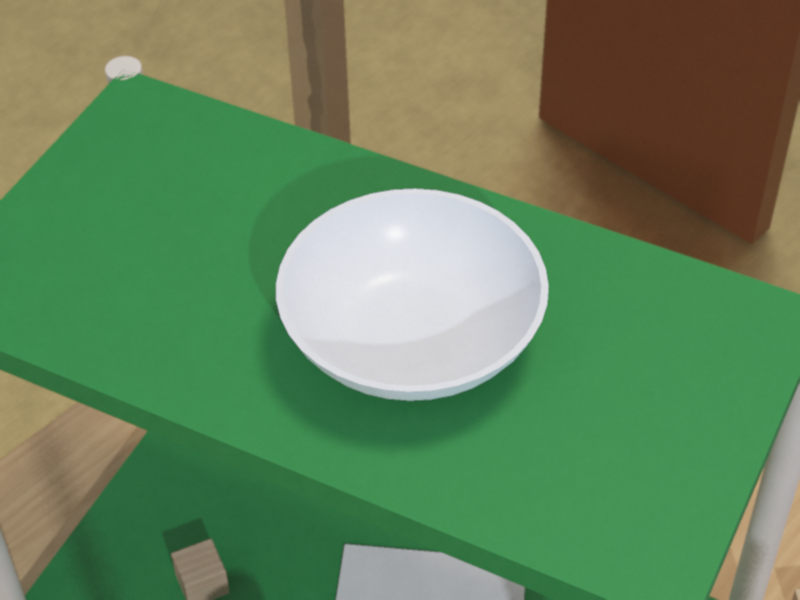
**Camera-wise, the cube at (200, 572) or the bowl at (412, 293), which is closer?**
The bowl

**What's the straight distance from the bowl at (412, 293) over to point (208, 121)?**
About 16.2 cm

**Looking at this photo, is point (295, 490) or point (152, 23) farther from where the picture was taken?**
Point (152, 23)

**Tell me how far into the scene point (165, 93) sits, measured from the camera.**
About 83.6 cm

